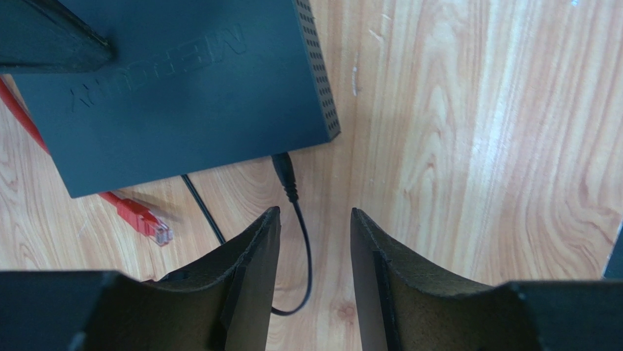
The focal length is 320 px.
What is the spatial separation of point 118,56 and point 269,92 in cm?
7.5

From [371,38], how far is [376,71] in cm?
1.4

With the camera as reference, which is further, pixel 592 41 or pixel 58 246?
pixel 58 246

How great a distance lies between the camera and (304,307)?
196 mm

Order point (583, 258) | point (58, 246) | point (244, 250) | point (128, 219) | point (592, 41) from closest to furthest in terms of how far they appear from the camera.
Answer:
point (244, 250), point (592, 41), point (583, 258), point (128, 219), point (58, 246)

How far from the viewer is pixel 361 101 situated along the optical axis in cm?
14.8

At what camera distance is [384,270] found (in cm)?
8.0

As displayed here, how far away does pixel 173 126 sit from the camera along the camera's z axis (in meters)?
0.150

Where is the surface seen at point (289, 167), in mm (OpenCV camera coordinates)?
(-10, -4, 152)

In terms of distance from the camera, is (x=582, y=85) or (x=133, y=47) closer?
(x=582, y=85)

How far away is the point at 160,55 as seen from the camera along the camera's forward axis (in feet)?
0.460

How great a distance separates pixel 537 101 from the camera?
0.418ft

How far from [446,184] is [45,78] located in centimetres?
20.5

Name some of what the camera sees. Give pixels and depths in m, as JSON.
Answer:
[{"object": "matte grey switch", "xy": [190, 94], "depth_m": 0.142}, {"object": "black barrel plug", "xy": [284, 170], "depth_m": 0.151}, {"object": "wood-grain bench", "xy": [477, 146], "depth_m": 0.139}]

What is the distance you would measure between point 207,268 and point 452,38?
12.6 centimetres

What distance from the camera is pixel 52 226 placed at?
24.2cm

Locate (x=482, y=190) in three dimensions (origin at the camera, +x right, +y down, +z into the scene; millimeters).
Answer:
(79, 7, 144)

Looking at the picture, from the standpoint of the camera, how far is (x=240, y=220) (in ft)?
0.621
